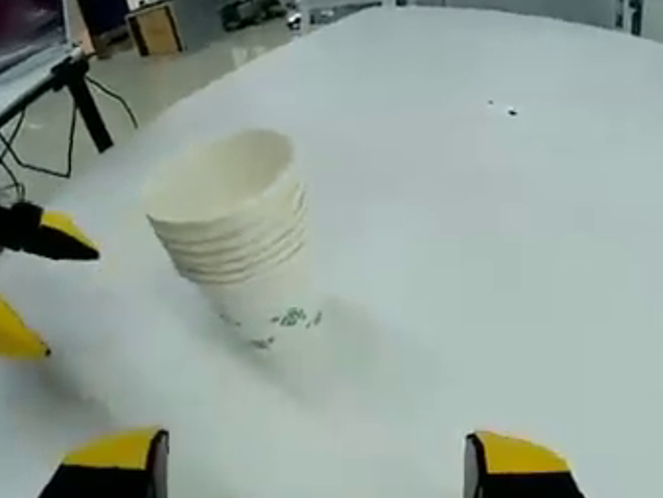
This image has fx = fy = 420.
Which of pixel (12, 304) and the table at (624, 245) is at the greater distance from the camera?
It would be pixel (12, 304).
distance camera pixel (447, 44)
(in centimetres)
It's about 65.3 cm away.
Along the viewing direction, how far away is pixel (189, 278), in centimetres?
I'd say 18.0 cm.
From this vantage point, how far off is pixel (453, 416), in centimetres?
Around 19.3 cm.
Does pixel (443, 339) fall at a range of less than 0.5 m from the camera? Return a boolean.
true
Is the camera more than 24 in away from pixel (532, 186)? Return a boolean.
false
